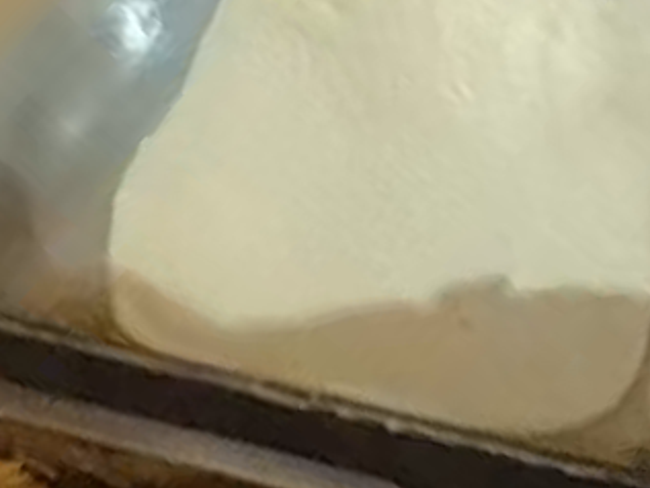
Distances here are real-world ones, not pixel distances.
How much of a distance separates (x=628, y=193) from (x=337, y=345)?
114 millimetres

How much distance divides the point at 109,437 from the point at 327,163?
0.404 feet

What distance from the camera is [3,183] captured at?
0.51 m

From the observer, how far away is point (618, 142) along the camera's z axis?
485 millimetres

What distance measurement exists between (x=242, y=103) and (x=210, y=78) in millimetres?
18

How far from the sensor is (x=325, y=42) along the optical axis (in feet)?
1.75

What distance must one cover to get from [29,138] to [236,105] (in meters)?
0.07

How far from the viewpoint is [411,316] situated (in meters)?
0.47

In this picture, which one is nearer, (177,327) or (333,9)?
(177,327)

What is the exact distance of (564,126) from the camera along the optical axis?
1.616 ft

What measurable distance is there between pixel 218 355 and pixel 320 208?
0.07m

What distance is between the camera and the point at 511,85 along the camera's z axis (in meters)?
0.50

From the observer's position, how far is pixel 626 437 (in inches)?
17.44

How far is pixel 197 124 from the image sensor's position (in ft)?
1.72

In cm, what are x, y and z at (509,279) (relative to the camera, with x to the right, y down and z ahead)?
(6.3, 1.2, 46.9)

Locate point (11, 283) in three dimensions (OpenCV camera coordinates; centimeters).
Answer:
(-10.8, 1.4, 50.0)

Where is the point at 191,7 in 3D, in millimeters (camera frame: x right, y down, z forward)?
(-51, -92, 550)

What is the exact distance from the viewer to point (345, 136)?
0.51 m

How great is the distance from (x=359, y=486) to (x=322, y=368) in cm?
4.3

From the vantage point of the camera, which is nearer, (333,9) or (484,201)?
(484,201)
